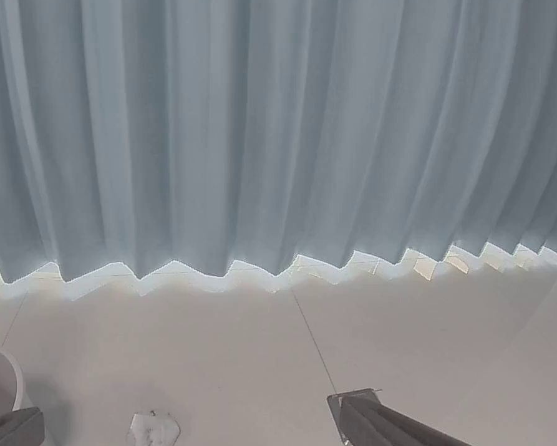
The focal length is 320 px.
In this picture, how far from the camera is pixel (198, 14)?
~61.7 cm.
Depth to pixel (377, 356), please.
~75.6 cm.
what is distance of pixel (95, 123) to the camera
~69.4 cm.
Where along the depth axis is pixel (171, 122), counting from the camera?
~75.2 cm.
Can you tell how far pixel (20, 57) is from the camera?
~49.4 cm.
